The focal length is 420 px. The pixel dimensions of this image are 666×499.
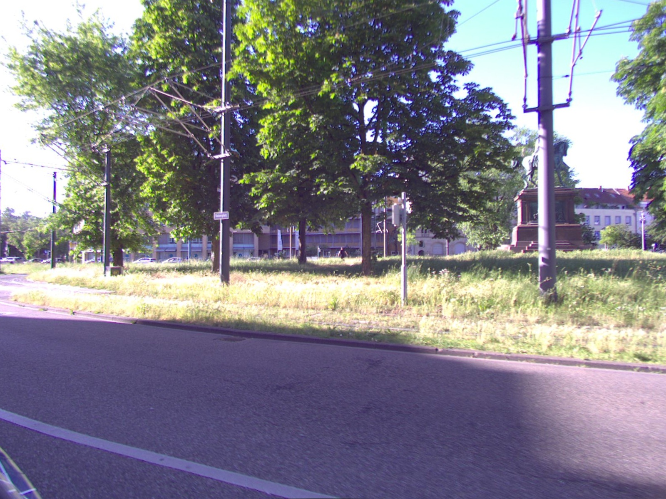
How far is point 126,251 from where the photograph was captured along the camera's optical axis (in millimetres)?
26326

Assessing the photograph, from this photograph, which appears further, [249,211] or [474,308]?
[249,211]

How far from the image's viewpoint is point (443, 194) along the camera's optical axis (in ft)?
46.9

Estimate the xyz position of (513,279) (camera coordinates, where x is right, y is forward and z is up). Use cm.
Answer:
(544, 1266, -87)

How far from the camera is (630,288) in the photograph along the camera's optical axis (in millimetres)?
10855

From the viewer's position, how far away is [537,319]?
950 centimetres

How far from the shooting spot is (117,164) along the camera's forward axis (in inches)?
1014

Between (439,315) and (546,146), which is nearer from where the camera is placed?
(439,315)

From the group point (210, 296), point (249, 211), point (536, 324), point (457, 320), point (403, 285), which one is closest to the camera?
point (536, 324)

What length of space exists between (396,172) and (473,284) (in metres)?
5.00

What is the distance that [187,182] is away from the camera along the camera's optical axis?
810 inches

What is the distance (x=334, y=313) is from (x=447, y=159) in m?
10.3

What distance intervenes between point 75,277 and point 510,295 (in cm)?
2210

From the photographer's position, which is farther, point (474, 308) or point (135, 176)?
point (135, 176)

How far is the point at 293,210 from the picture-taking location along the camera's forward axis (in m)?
17.2

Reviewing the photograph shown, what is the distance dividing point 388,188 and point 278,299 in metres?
5.36

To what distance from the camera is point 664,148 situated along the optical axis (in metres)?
19.9

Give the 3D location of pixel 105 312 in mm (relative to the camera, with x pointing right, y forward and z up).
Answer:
(-6017, 10844, -1621)

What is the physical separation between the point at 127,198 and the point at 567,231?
34.7 metres

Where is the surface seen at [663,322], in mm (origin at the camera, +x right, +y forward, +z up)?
(6858, 8794, -1487)

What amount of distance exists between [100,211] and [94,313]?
62.0ft

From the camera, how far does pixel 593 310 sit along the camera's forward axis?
9867mm

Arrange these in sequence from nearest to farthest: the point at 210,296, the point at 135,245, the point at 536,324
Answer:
the point at 536,324 < the point at 210,296 < the point at 135,245
